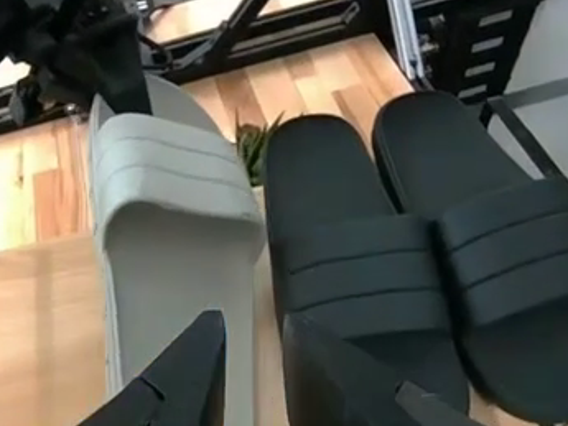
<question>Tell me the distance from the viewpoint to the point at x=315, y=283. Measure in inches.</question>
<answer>11.9 in</answer>
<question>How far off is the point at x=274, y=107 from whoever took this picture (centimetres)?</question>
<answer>68.3 cm</answer>
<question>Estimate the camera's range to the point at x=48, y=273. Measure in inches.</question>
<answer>14.8 in</answer>
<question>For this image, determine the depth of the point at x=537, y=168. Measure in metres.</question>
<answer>0.372 m</answer>
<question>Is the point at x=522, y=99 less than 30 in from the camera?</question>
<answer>No</answer>
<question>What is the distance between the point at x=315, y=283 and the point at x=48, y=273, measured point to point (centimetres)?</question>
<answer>20.6 cm</answer>
